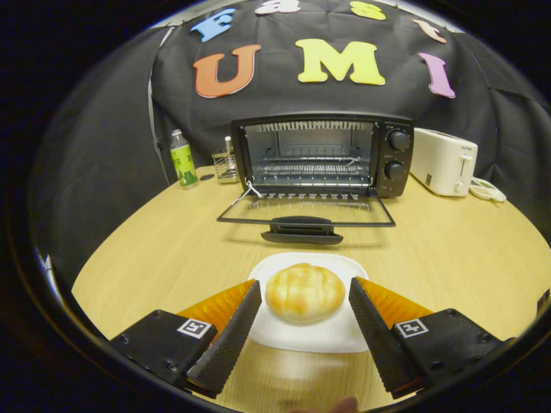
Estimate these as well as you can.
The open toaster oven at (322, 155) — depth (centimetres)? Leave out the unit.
52.3
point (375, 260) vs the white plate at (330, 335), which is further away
point (375, 260)
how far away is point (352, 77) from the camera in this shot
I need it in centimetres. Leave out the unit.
50.7
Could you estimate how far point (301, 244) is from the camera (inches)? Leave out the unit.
10.6
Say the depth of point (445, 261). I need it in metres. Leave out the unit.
0.169
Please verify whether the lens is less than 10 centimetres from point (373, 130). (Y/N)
N.
